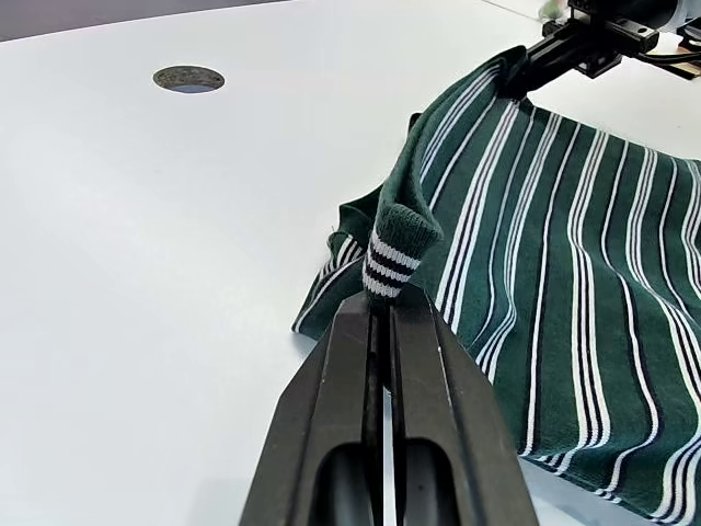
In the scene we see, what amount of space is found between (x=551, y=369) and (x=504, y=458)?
0.114m

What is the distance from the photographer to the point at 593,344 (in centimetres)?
16.2

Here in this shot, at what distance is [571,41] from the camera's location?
237 millimetres

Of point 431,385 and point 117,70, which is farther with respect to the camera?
point 117,70

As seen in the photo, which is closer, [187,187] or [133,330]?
[133,330]

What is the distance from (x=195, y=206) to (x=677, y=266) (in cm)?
32.3

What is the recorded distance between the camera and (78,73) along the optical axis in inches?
11.30

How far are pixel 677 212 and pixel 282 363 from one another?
306 millimetres

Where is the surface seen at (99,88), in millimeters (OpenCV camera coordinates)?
(-224, -164, 279)

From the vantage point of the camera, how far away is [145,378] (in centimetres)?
14.2

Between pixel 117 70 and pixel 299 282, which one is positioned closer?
pixel 299 282

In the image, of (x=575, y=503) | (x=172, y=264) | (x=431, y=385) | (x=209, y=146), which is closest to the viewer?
(x=431, y=385)

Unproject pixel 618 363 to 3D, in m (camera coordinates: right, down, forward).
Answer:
(0.120, 0.039, 0.157)

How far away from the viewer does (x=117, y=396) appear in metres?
0.136

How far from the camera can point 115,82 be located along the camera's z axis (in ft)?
0.946

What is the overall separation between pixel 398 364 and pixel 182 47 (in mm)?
434

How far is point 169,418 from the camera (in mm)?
134

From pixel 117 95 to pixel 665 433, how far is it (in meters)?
0.422

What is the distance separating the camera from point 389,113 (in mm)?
335

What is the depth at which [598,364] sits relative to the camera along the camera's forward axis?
0.155 m

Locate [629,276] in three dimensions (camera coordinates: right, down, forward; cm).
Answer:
(16.3, -0.3, 20.4)

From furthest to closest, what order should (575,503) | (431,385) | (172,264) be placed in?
(172,264), (575,503), (431,385)

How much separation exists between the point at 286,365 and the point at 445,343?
10.7 centimetres
